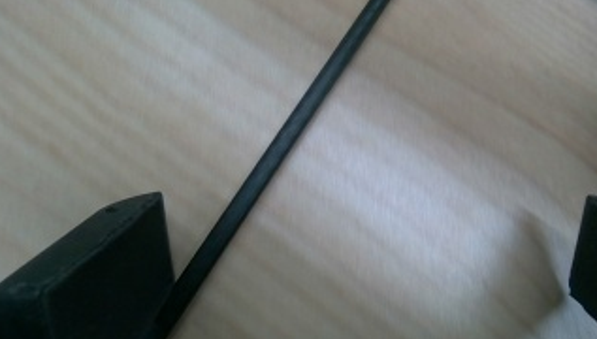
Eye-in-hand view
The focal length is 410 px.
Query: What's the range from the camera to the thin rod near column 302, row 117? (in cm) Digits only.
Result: 10.6
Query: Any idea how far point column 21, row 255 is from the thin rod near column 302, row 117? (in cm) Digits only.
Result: 7.4
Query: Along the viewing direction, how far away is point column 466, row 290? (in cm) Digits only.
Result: 9.3
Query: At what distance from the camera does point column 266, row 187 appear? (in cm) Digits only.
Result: 10.2
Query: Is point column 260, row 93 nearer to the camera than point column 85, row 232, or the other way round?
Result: point column 85, row 232
